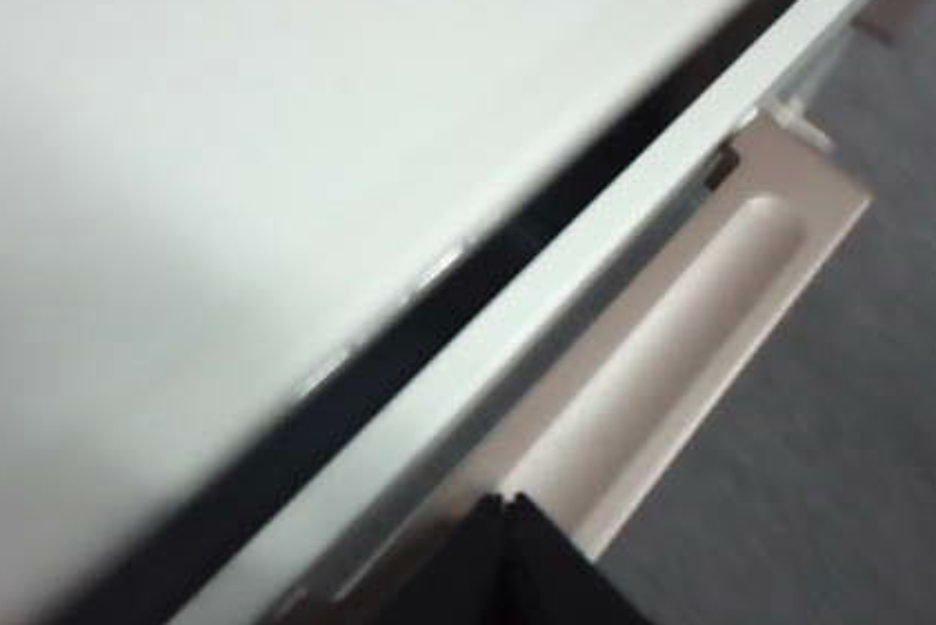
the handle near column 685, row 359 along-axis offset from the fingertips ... 35 mm.
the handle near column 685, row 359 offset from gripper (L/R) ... 26 mm right.
